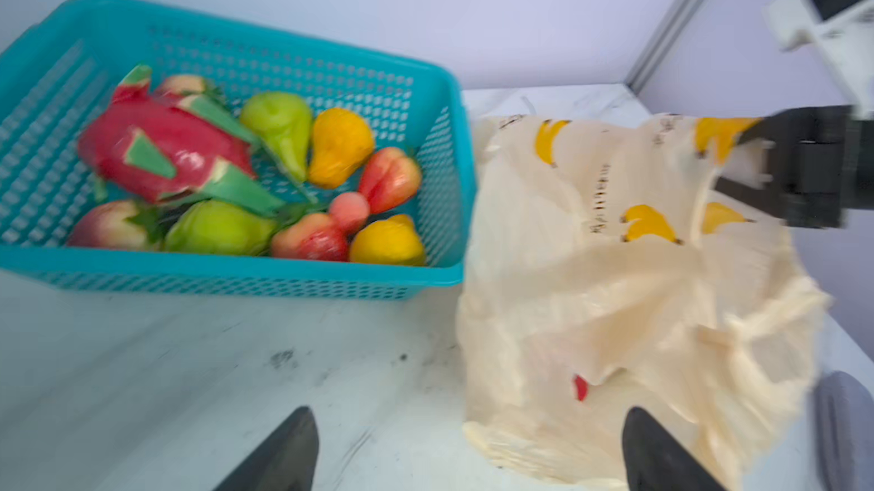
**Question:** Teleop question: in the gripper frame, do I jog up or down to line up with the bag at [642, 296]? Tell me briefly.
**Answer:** Shift down.

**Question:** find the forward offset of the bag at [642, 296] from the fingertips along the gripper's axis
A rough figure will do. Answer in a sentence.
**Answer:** To be level with the bag at [642, 296], the gripper must still advance 14 cm.

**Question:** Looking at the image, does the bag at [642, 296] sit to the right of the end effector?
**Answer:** Yes

